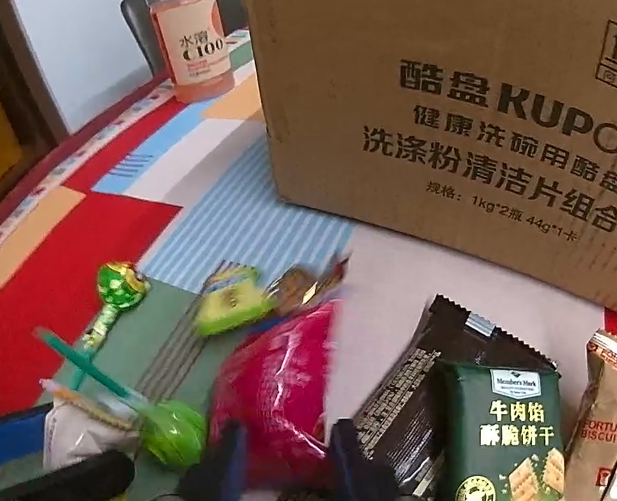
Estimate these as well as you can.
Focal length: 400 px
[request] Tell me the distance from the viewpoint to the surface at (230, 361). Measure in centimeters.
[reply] I'd estimate 12.6cm.
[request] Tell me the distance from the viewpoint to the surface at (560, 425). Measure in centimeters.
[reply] I'd estimate 10.7cm.
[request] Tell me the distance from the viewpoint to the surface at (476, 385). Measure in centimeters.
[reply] I'd estimate 11.6cm.
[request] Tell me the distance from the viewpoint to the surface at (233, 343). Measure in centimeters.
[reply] I'd estimate 16.9cm.
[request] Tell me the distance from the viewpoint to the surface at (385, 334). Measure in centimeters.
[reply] I'd estimate 16.6cm.
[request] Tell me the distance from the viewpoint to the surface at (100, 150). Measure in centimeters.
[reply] I'd estimate 31.6cm.
